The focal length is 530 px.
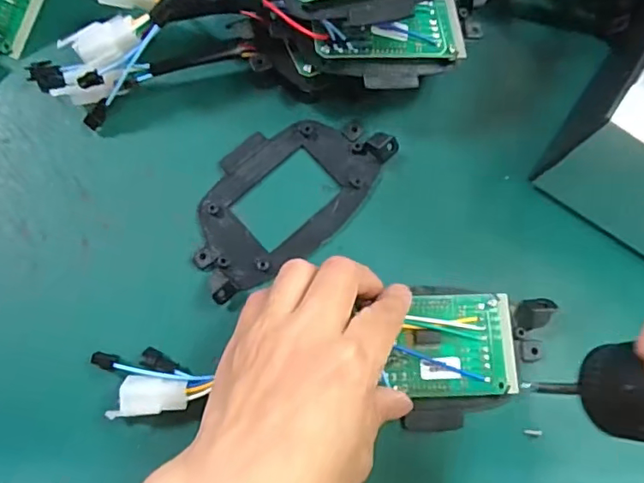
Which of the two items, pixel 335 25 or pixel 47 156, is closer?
pixel 335 25

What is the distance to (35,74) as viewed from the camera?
286 mm

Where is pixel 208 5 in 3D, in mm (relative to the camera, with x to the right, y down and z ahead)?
(-57, -119, 267)

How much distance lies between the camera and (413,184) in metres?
0.295

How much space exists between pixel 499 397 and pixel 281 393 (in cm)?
12.3

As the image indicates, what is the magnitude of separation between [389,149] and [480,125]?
5.7 cm

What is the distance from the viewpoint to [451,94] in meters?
0.302

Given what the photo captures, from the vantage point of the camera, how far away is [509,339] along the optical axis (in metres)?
0.268

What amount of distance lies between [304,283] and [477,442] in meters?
0.122

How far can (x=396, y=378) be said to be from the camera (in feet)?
0.856

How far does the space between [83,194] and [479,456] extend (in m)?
0.248

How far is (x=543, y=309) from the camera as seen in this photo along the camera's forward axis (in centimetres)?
26.9

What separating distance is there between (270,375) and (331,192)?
0.118 m

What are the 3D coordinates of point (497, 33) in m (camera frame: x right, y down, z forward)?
(0.103, -0.123, 0.317)

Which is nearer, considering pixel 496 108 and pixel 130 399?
pixel 130 399

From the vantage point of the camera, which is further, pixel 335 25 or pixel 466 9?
pixel 466 9

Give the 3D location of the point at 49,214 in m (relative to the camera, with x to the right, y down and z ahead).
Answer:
(-0.147, -0.015, 0.284)

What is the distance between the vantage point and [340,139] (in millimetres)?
293

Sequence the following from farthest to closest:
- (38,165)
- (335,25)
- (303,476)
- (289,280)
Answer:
(38,165), (335,25), (289,280), (303,476)

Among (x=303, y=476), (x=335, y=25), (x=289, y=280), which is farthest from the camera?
(x=335, y=25)

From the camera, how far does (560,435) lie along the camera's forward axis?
0.263 meters

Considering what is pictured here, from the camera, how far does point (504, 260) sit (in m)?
0.289
